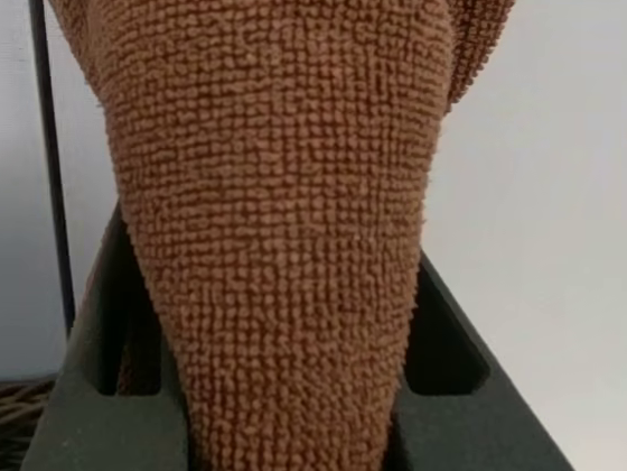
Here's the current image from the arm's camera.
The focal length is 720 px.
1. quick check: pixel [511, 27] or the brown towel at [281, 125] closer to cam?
The brown towel at [281, 125]
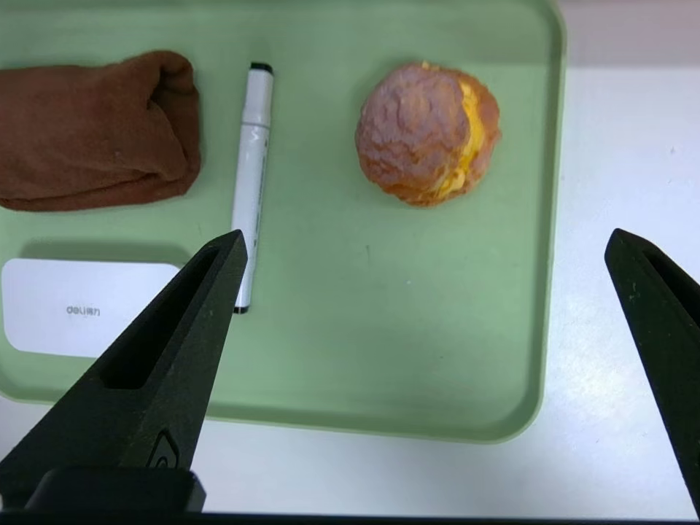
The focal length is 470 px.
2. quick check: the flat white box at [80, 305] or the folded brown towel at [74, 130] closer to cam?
The folded brown towel
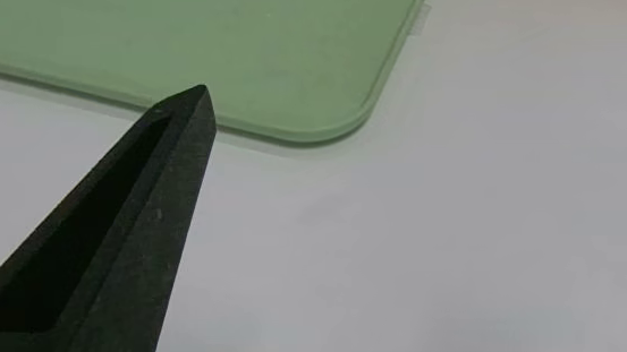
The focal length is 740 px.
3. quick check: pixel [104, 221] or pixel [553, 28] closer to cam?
Pixel [104, 221]
